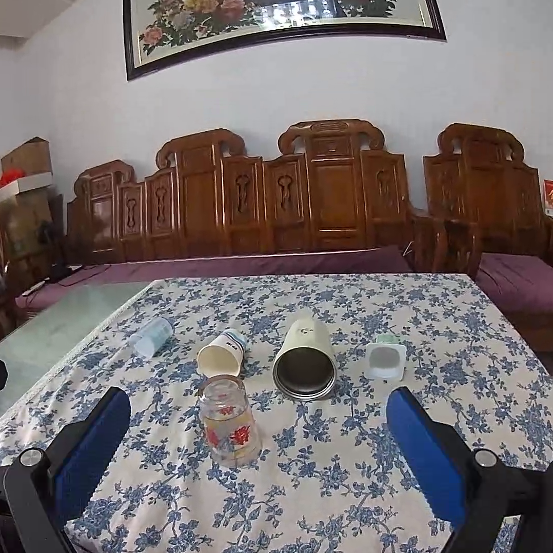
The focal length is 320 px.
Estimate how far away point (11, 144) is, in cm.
185.4
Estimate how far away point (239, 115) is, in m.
1.456
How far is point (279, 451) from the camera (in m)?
0.369
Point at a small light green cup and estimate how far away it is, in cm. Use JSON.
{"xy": [384, 358], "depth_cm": 45.6}
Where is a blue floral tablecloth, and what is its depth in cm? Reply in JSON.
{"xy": [336, 522], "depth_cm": 26.5}
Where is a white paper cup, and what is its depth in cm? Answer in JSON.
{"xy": [220, 353], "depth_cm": 50.1}
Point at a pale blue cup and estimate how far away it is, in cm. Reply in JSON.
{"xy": [151, 336], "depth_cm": 59.7}
